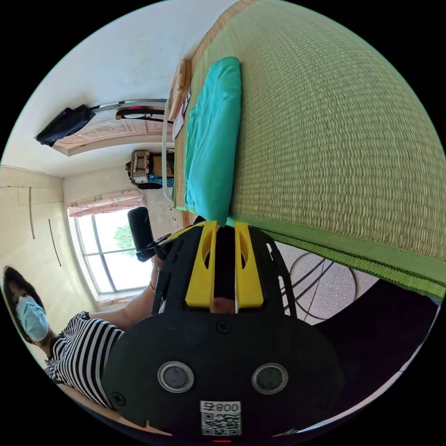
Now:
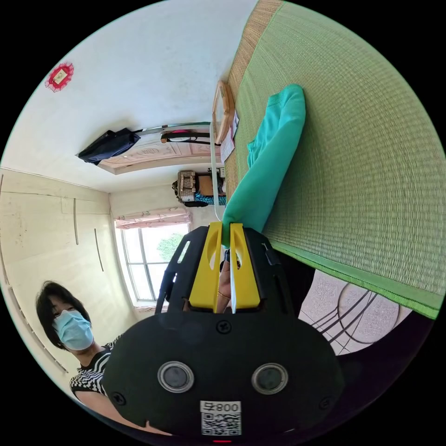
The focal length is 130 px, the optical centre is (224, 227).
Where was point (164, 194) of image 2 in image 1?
[117, 176]
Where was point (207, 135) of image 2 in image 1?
[162, 112]
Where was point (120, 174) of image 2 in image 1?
[73, 156]
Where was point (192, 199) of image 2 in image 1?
[146, 180]
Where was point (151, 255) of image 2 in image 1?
[107, 244]
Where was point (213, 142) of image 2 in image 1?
[166, 119]
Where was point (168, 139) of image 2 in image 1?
[123, 116]
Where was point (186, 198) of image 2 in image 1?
[139, 180]
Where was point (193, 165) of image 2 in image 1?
[147, 144]
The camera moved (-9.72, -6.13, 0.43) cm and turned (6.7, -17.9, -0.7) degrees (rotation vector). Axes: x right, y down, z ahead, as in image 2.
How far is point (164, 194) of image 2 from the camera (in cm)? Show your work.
Same point in image 1: (117, 176)
Lens distortion: too large to triangulate
Depth ≈ 335.5 cm
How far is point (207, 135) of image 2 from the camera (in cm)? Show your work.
Same point in image 1: (162, 112)
Lens distortion: too large to triangulate
Depth ≈ 129.5 cm
